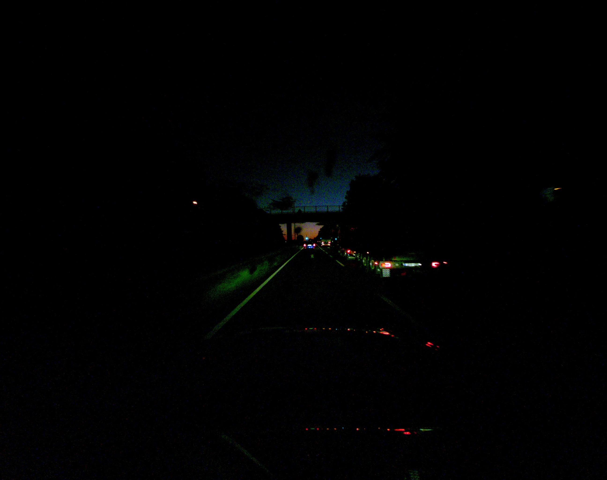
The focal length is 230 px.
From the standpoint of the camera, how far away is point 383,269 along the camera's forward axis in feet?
25.7

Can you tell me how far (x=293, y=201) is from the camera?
55.1 m

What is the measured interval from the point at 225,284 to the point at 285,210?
1200 inches

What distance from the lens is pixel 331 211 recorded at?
3535 centimetres

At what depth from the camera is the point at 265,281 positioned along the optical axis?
322 inches

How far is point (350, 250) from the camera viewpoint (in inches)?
572

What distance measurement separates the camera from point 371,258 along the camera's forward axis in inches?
356

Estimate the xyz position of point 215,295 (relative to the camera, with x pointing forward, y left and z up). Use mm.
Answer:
(5040, 2058, -1246)

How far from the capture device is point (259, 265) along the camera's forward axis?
878 cm

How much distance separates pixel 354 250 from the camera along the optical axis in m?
12.6

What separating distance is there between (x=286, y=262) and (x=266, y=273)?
190 inches

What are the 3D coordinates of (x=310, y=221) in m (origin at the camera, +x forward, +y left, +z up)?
(39.67, -0.52, 3.03)

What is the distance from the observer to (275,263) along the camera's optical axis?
44.7 feet

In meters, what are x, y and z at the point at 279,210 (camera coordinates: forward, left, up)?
(35.92, 4.45, 4.34)
